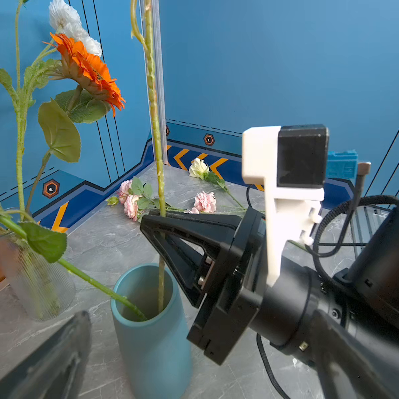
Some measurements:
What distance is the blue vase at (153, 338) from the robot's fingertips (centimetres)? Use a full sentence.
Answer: The blue vase at (153, 338) lies roughly 16.9 centimetres from the fingertips.
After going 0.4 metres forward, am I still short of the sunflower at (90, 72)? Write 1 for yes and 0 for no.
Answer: 0
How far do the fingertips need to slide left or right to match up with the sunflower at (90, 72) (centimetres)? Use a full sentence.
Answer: The left-right offset of the sunflower at (90, 72) with respect to the end effector is 13.6 centimetres left.
